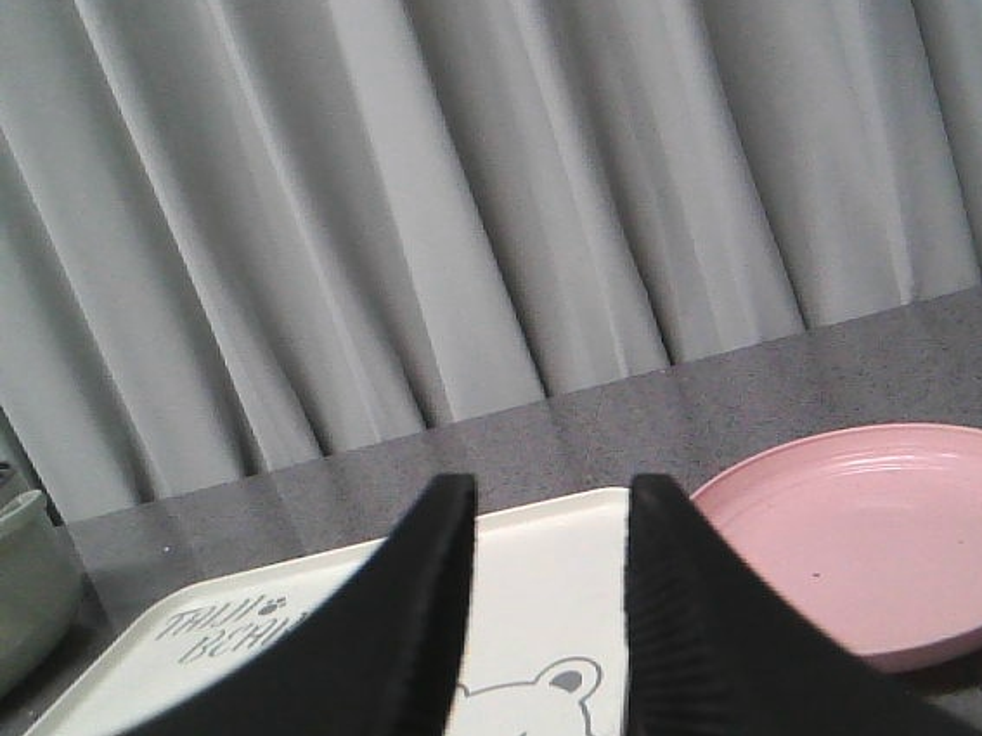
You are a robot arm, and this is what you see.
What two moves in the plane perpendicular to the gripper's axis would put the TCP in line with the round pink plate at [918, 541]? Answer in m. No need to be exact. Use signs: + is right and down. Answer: [0.18, 0.18]
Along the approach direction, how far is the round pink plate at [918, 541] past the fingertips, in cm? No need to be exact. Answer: 26
